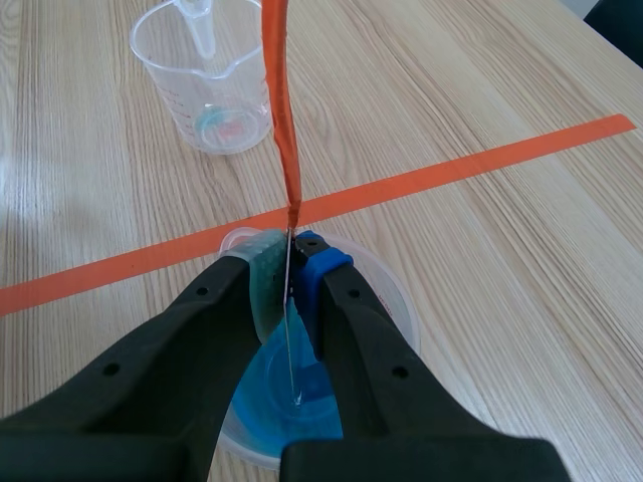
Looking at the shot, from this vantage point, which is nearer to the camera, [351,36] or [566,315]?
[566,315]

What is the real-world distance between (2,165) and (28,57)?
14.4 centimetres

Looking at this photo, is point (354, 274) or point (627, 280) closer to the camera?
point (354, 274)

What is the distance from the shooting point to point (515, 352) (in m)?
0.237

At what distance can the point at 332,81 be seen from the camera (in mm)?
363

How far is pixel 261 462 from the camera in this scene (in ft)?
0.674

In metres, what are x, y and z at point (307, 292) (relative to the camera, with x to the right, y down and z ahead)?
(-0.005, 0.015, 0.107)

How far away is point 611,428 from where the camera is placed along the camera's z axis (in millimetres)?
215

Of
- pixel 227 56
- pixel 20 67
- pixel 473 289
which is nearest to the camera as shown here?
pixel 473 289

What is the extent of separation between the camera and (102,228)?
28.4cm

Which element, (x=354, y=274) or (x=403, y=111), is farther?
(x=403, y=111)

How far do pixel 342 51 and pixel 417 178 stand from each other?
0.170 m

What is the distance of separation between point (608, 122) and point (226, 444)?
0.386m

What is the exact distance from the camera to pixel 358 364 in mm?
71

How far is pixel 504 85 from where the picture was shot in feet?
1.181

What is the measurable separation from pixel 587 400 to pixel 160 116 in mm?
376

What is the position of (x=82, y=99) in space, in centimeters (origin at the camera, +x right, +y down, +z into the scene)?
(-22.3, -12.7, 35.4)

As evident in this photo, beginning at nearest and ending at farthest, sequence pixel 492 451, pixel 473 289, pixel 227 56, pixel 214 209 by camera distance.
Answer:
pixel 492 451 → pixel 473 289 → pixel 214 209 → pixel 227 56

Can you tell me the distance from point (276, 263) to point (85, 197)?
249mm

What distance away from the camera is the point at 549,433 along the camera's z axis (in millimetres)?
214

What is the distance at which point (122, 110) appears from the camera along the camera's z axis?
13.64 inches

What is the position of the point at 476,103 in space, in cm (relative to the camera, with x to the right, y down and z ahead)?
(13.2, -12.0, 34.8)

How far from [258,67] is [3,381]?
0.248 m
